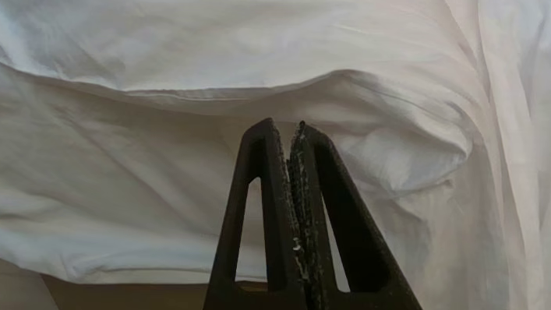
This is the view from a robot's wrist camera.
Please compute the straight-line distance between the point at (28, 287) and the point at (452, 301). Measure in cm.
approx 82.4 centimeters
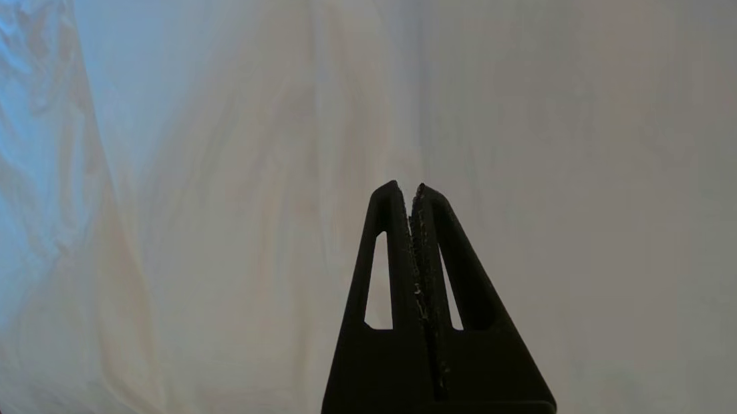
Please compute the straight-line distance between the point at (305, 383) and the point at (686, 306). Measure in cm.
approx 30.1 centimeters
